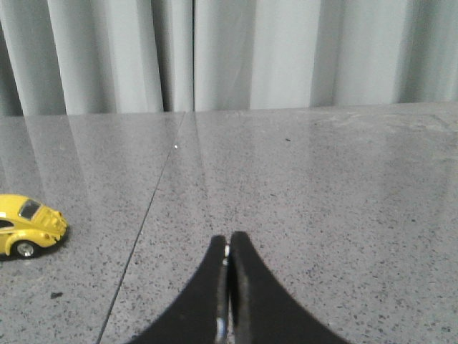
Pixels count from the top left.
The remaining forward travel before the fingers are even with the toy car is 141 millimetres.
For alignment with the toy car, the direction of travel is left.
